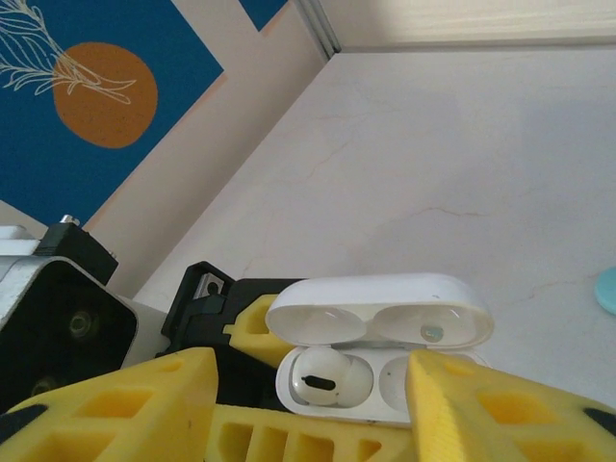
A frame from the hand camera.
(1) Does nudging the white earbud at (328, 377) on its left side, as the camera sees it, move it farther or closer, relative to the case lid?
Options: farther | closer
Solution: closer
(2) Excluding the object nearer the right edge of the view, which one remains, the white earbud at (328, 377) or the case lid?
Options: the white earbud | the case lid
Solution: the white earbud
